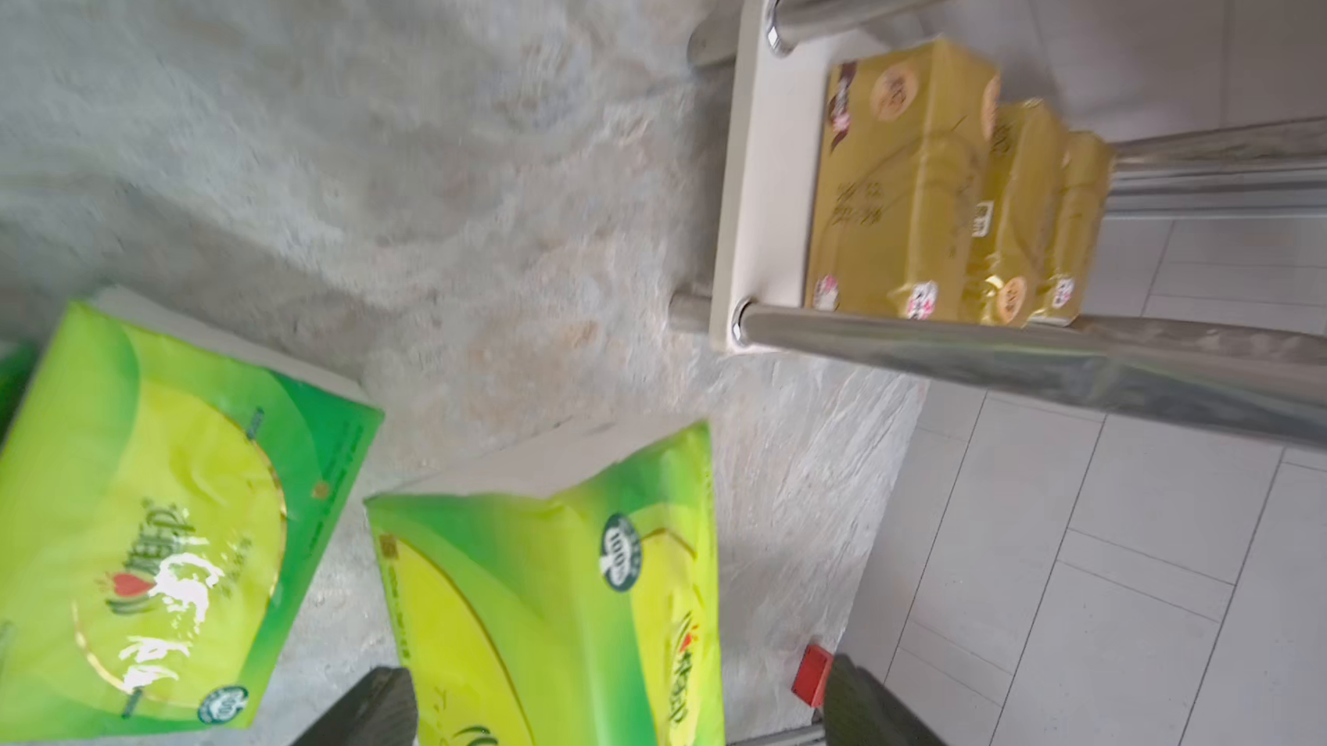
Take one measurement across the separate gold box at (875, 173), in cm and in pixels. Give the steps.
True size ~ 9.8 cm
Opposite edges: (819, 166), (980, 186)
Size in pixels = sqrt((980 - 819)**2 + (186 - 166)**2) = 162 px
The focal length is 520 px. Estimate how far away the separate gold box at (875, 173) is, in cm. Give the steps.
Distance = focal length * true size / size in pixels = 520 * 9.8 / 162 = 31.5 cm
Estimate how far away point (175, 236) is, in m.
0.207
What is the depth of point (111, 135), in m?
0.191
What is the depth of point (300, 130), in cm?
22.4
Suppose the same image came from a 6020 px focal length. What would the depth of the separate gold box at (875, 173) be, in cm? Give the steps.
Distance = focal length * true size / size in pixels = 6020 * 9.8 / 162 = 364.2 cm
